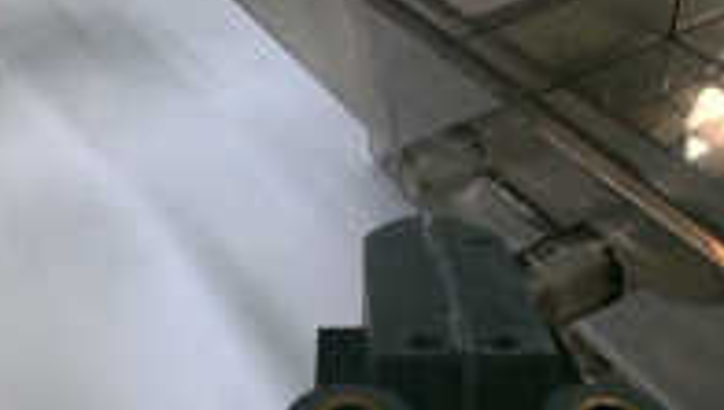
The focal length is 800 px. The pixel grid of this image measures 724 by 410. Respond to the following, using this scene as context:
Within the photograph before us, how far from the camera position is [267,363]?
200mm

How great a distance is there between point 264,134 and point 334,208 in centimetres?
4.7

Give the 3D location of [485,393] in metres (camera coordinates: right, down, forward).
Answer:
(0.012, 0.018, 0.075)

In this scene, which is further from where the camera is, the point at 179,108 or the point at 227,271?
the point at 179,108

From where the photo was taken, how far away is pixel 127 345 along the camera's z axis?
0.209 metres

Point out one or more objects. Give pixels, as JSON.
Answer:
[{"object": "small clear knob", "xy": [567, 271]}]

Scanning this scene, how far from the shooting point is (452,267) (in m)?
0.092

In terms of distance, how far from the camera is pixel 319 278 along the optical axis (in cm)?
22.1

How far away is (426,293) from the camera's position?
87 mm

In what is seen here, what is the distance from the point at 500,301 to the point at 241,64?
242mm

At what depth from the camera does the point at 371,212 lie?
0.240 meters

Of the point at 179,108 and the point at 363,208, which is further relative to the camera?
the point at 179,108

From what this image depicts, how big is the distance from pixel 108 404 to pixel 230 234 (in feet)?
0.208

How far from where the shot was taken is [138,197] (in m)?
0.255

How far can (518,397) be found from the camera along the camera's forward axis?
0.075 meters

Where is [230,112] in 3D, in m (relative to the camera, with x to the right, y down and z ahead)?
(-0.046, -0.033, 0.285)

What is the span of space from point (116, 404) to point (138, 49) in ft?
0.568
